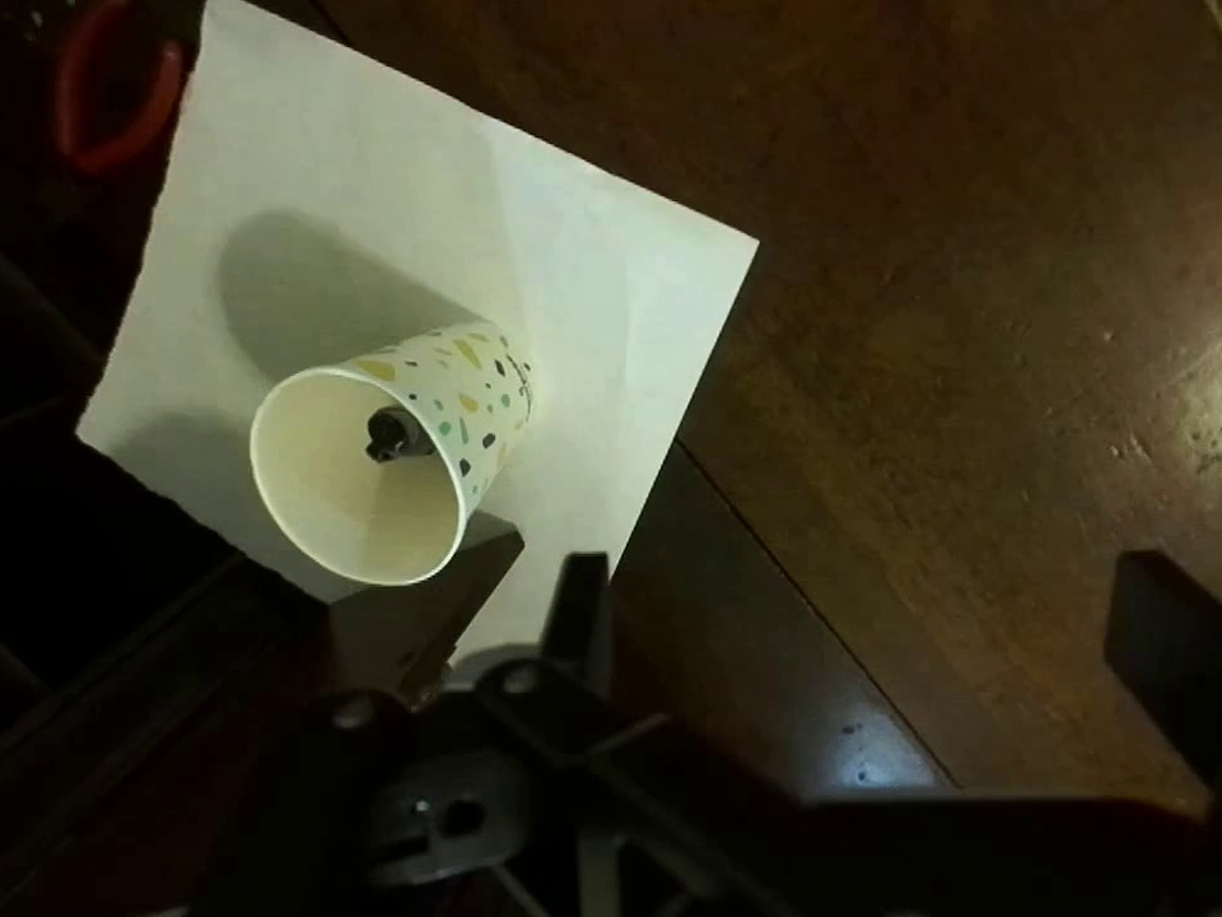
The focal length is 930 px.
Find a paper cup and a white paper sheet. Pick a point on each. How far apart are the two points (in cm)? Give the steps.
Paper cup: pixel (372, 513), depth ≈ 38.7 cm
White paper sheet: pixel (372, 218), depth ≈ 42.5 cm
Gap in the image plane ≈ 13.3 cm
Depth gap = 42.5 - 38.7 = 3.8 cm
Distance = √(gap in the image plane² + depth gap²) = √(13.3² + 3.8²) = 13.8 cm
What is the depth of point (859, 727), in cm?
48.9
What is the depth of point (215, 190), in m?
0.436
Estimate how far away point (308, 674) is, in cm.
41.9
